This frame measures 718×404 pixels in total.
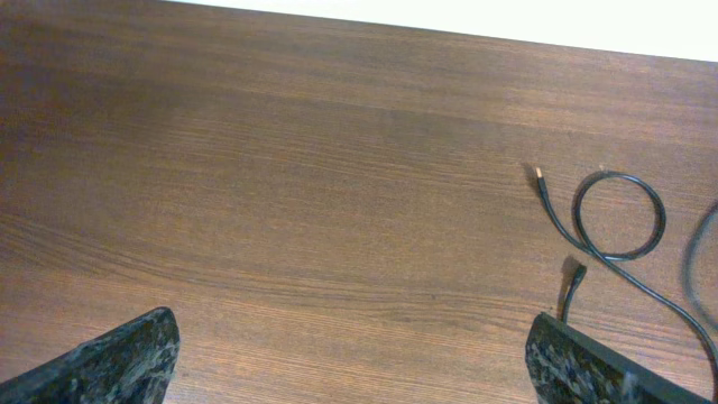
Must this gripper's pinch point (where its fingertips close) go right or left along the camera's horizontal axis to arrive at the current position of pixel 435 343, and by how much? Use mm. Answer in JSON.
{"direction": "right", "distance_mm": 86}

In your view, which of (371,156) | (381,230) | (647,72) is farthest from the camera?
(647,72)

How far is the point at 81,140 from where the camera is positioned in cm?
48.9

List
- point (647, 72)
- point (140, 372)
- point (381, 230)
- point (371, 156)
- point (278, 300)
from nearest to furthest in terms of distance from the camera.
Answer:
point (140, 372), point (278, 300), point (381, 230), point (371, 156), point (647, 72)

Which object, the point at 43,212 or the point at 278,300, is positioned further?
the point at 43,212

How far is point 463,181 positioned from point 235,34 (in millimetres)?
402

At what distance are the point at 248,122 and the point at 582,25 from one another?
487 mm

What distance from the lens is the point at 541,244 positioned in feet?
1.452

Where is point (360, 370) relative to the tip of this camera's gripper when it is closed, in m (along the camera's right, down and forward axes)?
(0.002, 0.150, 0.301)

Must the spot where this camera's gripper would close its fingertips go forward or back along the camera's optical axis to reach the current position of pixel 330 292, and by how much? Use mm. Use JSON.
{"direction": "forward", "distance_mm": 329}

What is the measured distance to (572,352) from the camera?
0.078 meters

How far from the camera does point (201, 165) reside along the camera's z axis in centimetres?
47.7

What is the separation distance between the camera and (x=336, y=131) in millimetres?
494

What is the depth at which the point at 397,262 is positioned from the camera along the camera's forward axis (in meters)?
0.436

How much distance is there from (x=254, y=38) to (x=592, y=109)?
50.0 centimetres

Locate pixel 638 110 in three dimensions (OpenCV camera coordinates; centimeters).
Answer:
(39.0, -12.9, 50.4)

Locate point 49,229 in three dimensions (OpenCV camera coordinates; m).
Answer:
(-0.386, 0.034, 0.449)

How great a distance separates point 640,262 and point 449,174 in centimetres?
25.0

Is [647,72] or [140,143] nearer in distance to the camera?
[140,143]

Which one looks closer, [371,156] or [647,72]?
[371,156]

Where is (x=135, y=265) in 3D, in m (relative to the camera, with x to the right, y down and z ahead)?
(-0.270, 0.075, 0.434)

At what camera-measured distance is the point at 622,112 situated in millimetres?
503

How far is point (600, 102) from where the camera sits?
0.508 meters

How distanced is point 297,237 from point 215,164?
0.492ft

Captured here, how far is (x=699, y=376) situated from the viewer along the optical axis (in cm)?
39.5

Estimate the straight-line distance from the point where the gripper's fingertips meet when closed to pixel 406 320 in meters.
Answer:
0.338

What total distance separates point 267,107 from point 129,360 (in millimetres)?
470
